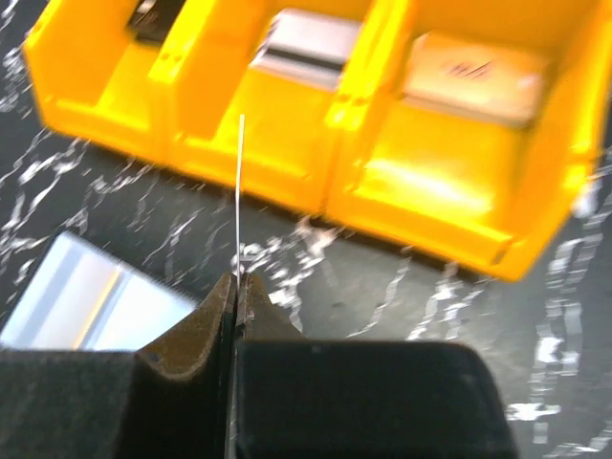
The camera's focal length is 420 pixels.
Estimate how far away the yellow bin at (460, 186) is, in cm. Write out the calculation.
Physical size ≈ 32.4 cm
Opposite edges: (91, 140), (601, 140)
Size in pixels = 601 - 91 = 510 px
Distance = focal length × physical size / size in pixels = 420 × 32.4 / 510 = 26.7 cm
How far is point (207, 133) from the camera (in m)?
0.319
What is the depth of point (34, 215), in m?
0.352
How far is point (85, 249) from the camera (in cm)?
31.7
